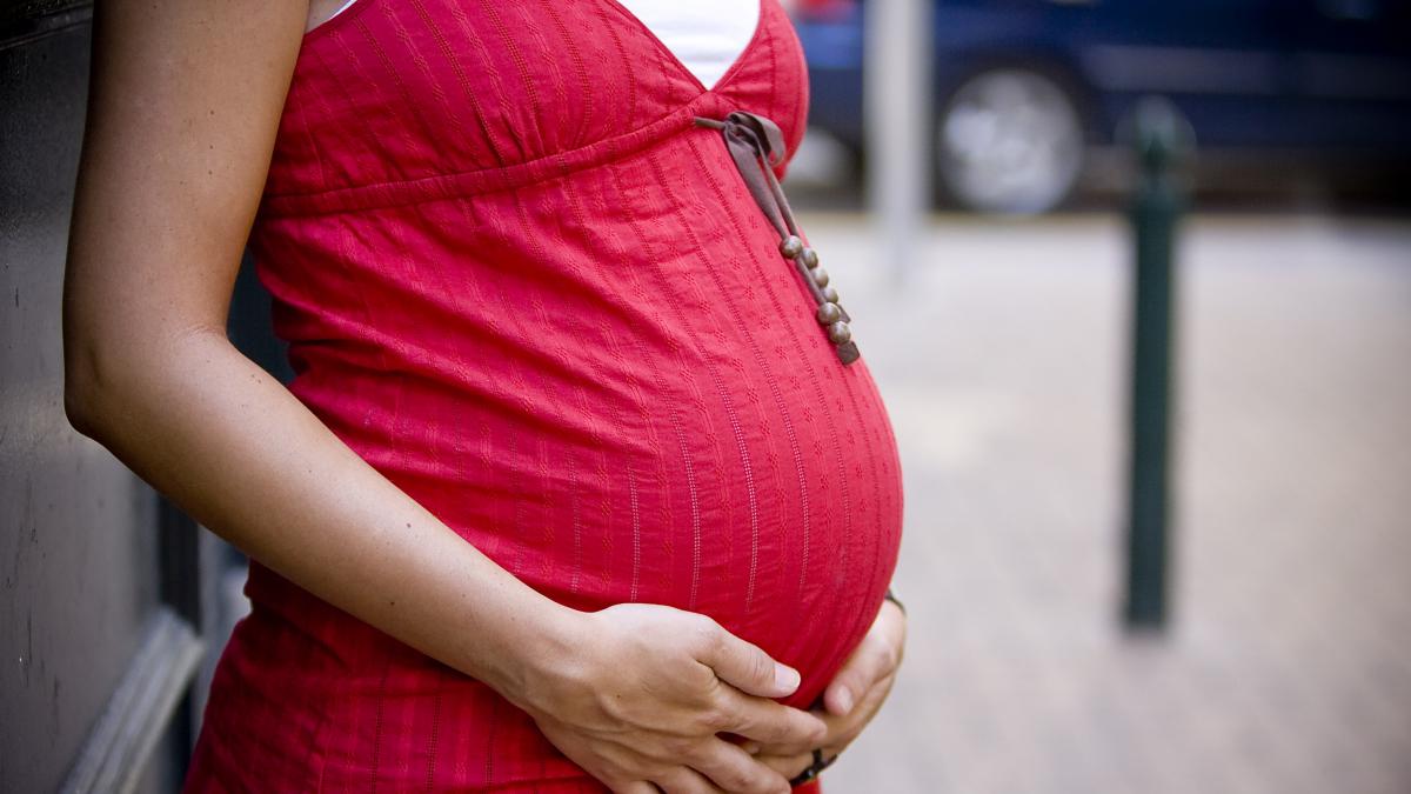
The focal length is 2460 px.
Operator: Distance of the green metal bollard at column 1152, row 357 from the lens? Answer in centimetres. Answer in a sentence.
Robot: From where the picture was taken, the green metal bollard at column 1152, row 357 is about 453.3 centimetres away.
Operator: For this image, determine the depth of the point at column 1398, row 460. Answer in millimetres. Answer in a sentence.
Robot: The estimated depth of the point at column 1398, row 460 from the camera is 5954 millimetres.
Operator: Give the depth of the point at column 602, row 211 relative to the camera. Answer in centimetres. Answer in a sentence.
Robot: Seen from the camera, the point at column 602, row 211 lies at a depth of 163.9 centimetres.
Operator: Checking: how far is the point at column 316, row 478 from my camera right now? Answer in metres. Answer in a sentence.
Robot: From where the picture was taken, the point at column 316, row 478 is about 1.552 metres away.
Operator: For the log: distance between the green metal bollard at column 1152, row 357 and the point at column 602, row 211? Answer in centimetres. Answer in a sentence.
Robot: Taking depth into account, the green metal bollard at column 1152, row 357 and the point at column 602, row 211 are 303.1 centimetres apart.
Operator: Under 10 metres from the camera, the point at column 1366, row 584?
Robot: yes
